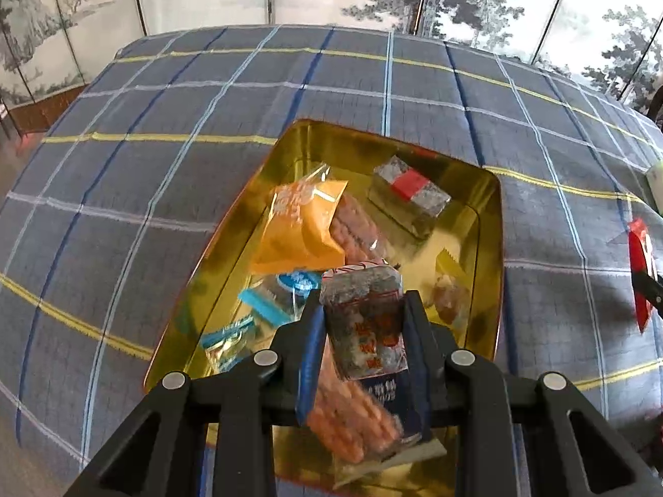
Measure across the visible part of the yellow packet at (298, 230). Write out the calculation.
True size ~ 6.1 cm
Opposite edges: (297, 270), (300, 180)
Apparent size = sqrt((300 - 297)**2 + (270 - 180)**2) = 90 px
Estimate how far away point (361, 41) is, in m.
0.463
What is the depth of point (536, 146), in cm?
35.1
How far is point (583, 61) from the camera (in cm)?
91.0
